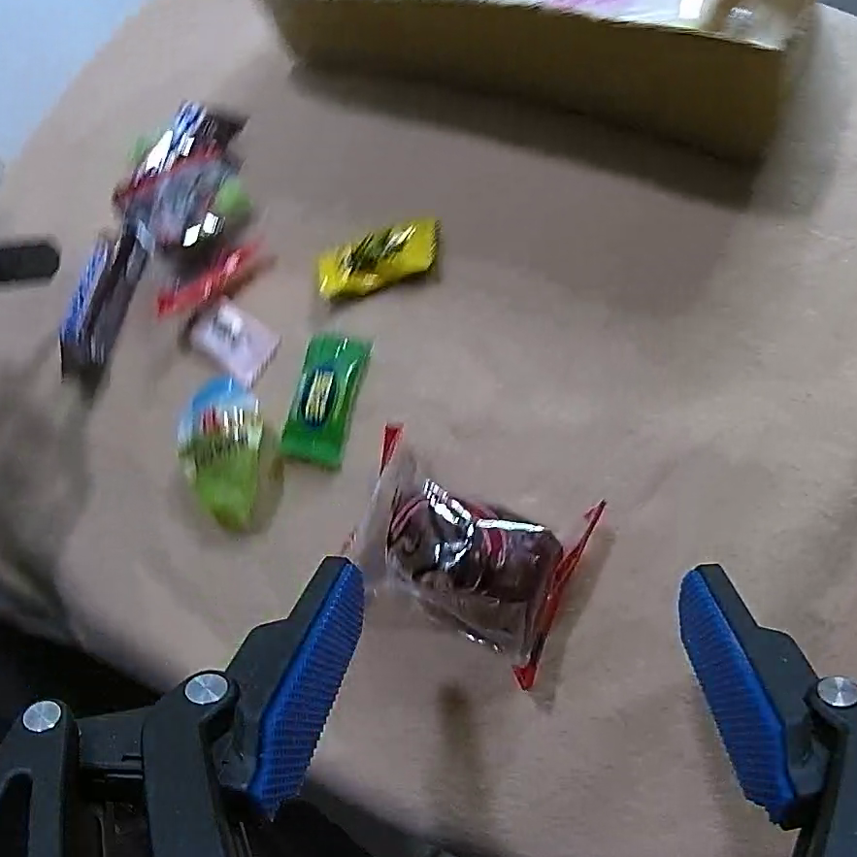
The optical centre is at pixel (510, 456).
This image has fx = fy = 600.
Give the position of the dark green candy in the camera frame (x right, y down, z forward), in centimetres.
-7.2, -0.7, 21.7
